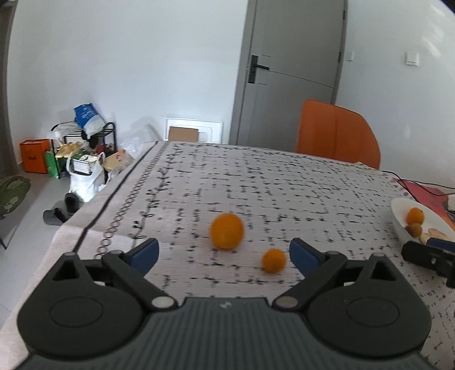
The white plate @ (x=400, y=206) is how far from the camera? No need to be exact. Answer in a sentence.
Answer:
It's 307 millimeters away.
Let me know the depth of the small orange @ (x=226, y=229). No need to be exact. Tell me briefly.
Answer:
Estimated at 213 millimeters.
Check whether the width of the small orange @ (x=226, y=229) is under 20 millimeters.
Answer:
no
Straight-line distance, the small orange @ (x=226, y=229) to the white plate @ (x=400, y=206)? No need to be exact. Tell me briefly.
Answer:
Roughly 350 millimeters in a straight line.
